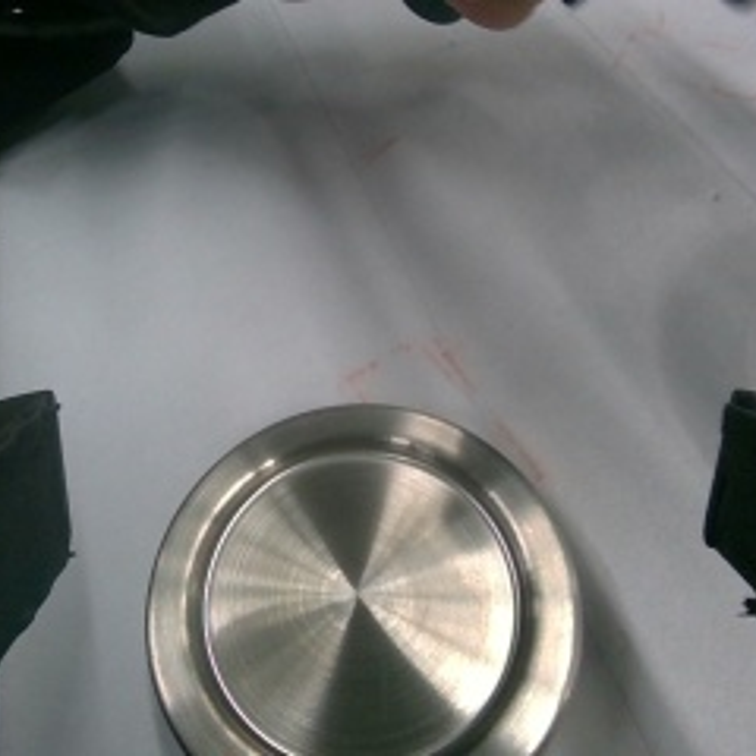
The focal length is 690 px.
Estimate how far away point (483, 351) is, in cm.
16.1
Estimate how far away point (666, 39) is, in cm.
22.0
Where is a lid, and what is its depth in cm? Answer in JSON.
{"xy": [363, 615], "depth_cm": 11.2}
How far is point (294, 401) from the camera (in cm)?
15.9
